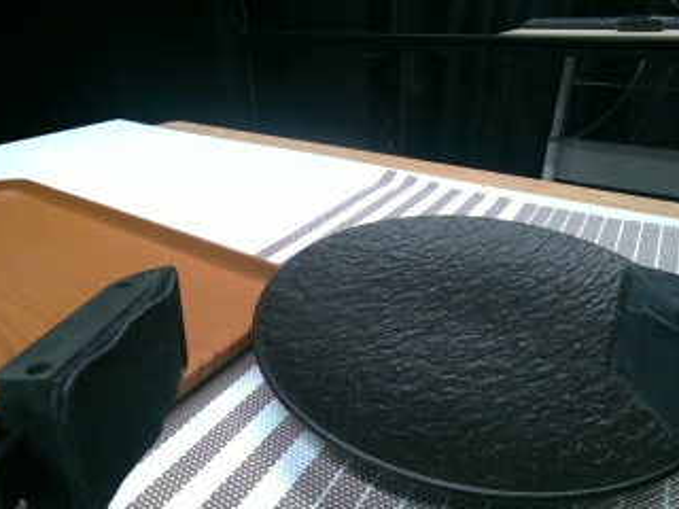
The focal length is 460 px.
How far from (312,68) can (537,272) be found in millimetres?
1705

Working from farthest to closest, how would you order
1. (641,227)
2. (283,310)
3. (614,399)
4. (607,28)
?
(607,28) → (641,227) → (283,310) → (614,399)

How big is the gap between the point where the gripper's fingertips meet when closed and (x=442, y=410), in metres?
0.095

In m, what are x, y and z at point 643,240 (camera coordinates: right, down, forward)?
(0.220, -0.010, 0.325)

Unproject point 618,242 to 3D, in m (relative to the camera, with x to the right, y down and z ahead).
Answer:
(0.200, -0.008, 0.324)

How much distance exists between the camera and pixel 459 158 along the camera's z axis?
1930mm

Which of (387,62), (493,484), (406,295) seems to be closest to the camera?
(493,484)

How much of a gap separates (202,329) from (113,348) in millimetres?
189

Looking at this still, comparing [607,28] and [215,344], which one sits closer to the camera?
[215,344]

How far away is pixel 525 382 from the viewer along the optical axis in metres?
0.196

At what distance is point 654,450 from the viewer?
0.502 feet

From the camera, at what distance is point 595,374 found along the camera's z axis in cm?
19.6

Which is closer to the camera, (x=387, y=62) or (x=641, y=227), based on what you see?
(x=641, y=227)

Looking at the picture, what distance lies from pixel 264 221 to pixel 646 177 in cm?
144.4

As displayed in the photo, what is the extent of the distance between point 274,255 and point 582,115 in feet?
5.449

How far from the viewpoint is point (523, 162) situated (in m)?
1.806

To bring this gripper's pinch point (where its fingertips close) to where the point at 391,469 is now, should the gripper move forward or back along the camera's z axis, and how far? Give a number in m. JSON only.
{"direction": "forward", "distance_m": 0.036}

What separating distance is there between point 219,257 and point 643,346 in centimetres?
26.8

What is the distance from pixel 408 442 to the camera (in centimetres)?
16.3

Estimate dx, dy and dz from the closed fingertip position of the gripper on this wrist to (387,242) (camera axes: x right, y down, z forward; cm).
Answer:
(1.9, -1.4, 18.6)

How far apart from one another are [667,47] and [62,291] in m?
1.124

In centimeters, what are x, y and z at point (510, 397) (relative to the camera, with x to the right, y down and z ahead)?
(7.1, 5.9, 18.8)

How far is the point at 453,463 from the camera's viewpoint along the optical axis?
152 mm

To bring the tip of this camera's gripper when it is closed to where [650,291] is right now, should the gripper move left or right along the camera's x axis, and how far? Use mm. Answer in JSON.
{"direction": "right", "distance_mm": 42}

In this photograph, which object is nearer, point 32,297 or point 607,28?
point 32,297

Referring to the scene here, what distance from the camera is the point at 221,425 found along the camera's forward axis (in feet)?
0.641

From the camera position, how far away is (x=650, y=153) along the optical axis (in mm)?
1374
